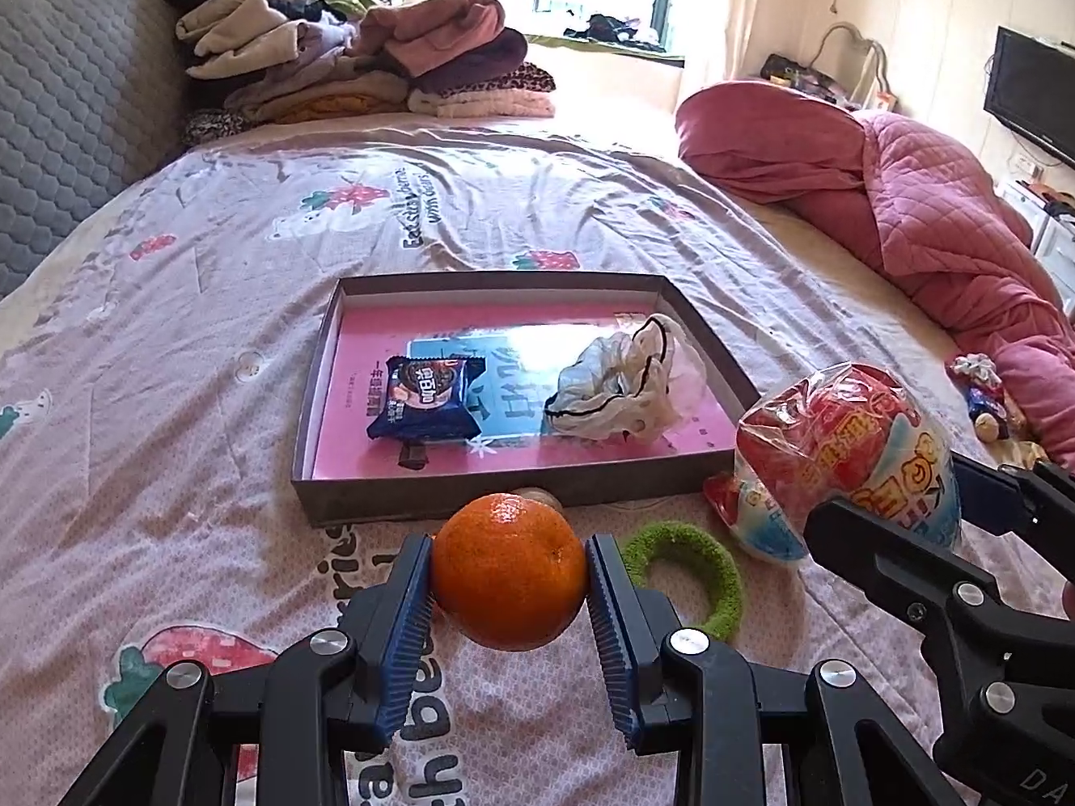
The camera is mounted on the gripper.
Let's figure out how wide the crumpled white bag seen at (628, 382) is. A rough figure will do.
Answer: 4 inches.
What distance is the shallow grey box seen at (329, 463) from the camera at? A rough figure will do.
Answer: 11 inches.
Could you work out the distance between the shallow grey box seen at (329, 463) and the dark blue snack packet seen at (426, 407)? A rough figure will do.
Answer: 3 inches.
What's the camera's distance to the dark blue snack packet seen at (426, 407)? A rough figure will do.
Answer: 12 inches.
